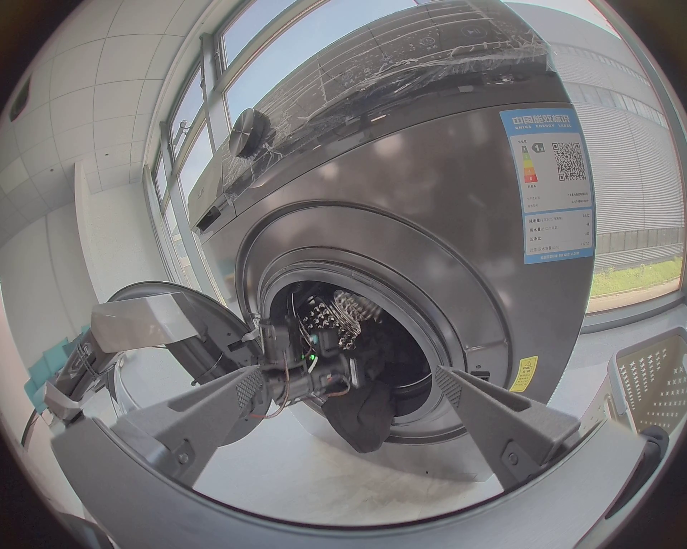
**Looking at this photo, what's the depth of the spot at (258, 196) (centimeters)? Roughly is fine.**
20 cm.

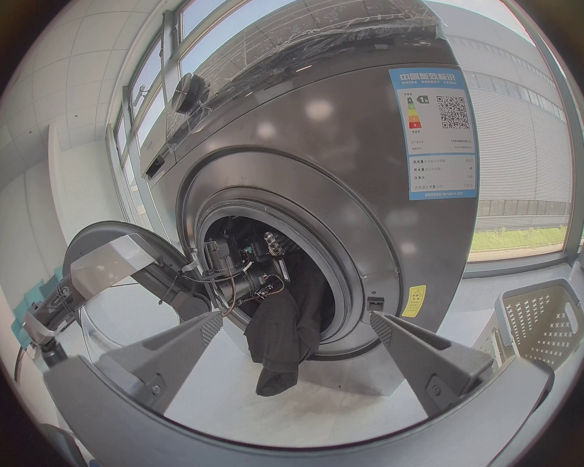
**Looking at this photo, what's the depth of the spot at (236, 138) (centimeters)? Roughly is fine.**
15 cm.

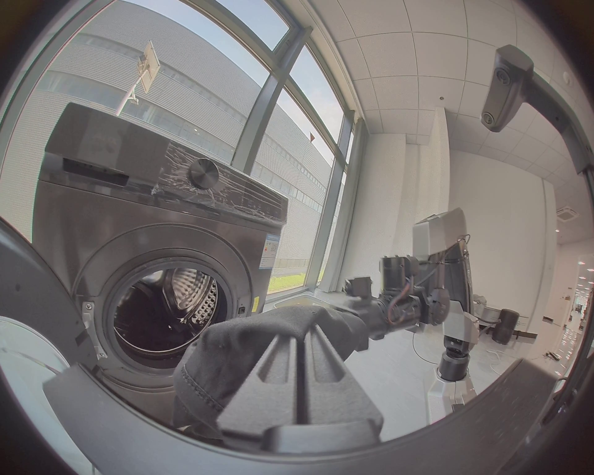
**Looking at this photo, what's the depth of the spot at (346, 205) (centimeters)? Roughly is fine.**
233 cm.

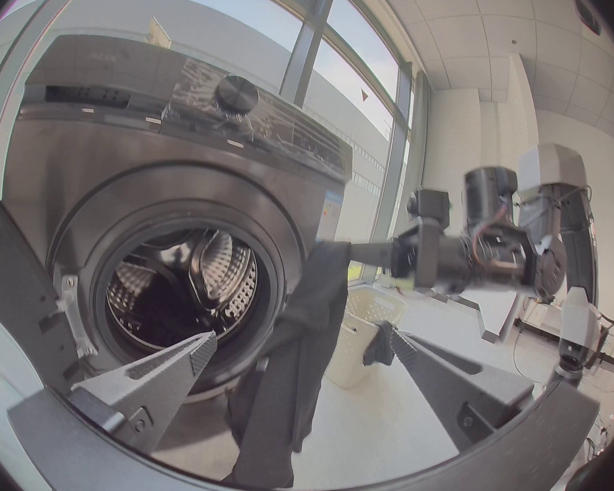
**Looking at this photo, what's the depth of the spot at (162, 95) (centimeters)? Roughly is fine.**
13 cm.

